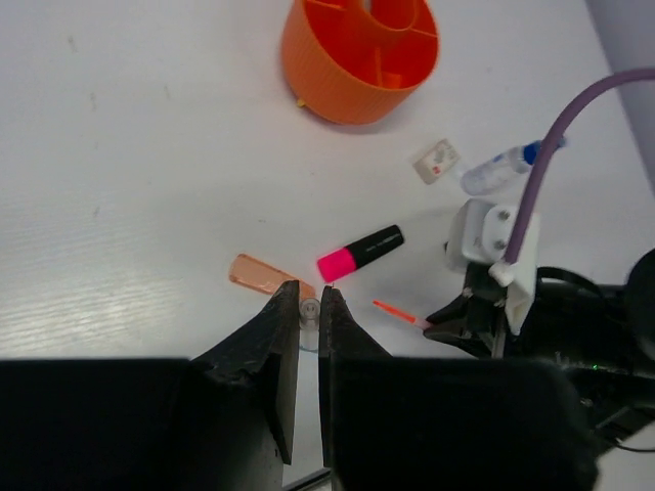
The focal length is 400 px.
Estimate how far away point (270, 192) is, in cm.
40.1
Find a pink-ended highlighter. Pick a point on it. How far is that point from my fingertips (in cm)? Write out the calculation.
Where the fingertips would meet: pixel (311, 294), depth ≈ 14.9 cm
Pink-ended highlighter: pixel (338, 265), depth ≈ 39.6 cm
Ahead = object depth - fingertip depth = 39.6 - 14.9 = 24.7 cm
Right of the fingertips ≈ 1.7 cm
Down from the fingertips ≈ -0.1 cm
Total distance = √(ahead² + right² + down²) = √(24.7² + 1.7² + (-0.1)²) = 24.8 cm
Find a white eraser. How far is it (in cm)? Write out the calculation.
Location: (442, 155)
Edges: (428, 151), (444, 171)
Span in pixels = √((444 - 428)² + (171 - 151)²) = 26 px
True span ≈ 3.0 cm
Depth = focal length · true span / span in pixels = 400 · 3.0 / 26 = 46.2 cm
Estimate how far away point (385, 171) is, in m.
0.459
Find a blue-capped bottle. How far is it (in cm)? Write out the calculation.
Location: (487, 178)
Edges: (497, 155), (509, 180)
Span in pixels = √((509 - 497)² + (180 - 155)²) = 28 px
True span ≈ 3.1 cm
Depth = focal length · true span / span in pixels = 400 · 3.1 / 28 = 44.3 cm
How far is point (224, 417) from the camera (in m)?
0.041
